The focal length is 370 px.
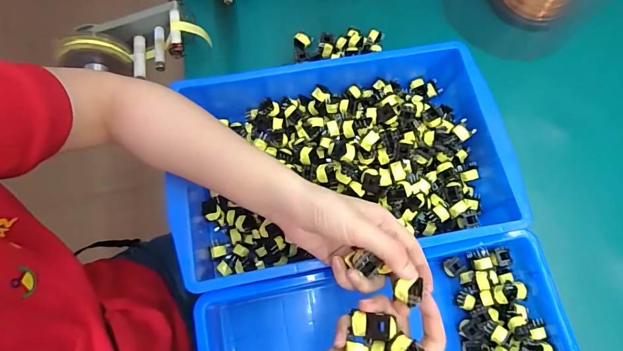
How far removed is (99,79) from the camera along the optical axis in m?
0.343

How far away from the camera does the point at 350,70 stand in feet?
1.477

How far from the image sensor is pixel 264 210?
32.8cm

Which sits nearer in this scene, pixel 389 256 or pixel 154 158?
pixel 389 256

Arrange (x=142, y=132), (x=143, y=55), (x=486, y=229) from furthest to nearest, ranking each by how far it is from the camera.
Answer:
(x=143, y=55) > (x=486, y=229) > (x=142, y=132)

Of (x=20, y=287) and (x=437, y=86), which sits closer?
(x=20, y=287)

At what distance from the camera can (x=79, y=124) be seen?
336mm

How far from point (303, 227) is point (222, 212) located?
155 millimetres

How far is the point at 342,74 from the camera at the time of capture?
45.4 cm

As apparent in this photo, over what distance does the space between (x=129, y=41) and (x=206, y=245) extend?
0.297 m

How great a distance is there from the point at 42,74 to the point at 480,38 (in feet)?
1.958

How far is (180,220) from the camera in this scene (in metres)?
0.372

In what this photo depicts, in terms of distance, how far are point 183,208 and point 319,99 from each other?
20.4 cm

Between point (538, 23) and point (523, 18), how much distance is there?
0.022 meters

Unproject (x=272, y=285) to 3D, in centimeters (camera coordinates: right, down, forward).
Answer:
(-4.0, 11.1, 37.7)

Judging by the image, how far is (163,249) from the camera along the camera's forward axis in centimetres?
62.8

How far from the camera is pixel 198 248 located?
0.423m

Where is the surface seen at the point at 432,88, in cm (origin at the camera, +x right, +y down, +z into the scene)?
(16.2, -11.6, 50.1)

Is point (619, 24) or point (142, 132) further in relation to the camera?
point (619, 24)

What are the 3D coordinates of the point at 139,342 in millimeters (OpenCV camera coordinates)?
(-207, 201, 451)

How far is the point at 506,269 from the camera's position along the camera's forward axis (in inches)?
17.18

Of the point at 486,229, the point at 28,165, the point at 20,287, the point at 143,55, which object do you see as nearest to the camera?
the point at 20,287

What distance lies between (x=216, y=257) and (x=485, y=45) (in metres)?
0.526
